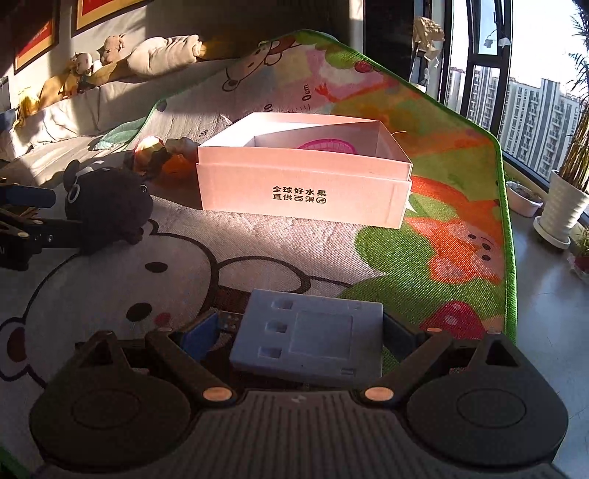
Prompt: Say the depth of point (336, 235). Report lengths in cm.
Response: 24.6 cm

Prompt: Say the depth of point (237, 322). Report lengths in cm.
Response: 12.8 cm

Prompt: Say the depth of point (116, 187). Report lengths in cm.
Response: 19.6 cm

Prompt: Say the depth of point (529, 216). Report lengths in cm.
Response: 142.6 cm

